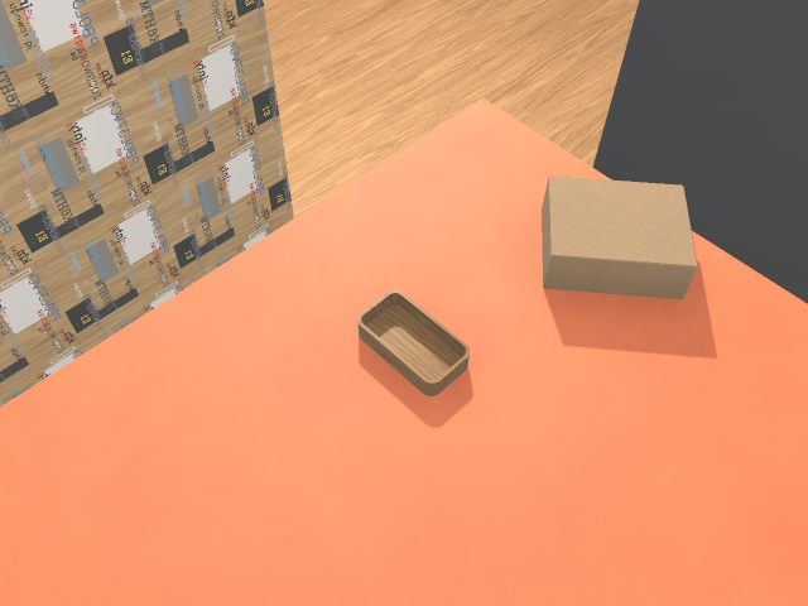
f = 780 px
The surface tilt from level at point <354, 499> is 0 degrees.
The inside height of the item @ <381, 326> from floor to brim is 1.4 cm.
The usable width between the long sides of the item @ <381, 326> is 3.7 cm.
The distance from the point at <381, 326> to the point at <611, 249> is 17.3 cm.
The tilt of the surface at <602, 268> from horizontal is 90 degrees.
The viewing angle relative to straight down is 37 degrees.
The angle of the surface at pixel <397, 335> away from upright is 90 degrees.
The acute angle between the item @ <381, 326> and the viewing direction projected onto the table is 46 degrees.
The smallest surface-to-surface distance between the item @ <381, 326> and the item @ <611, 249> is 8.7 cm.
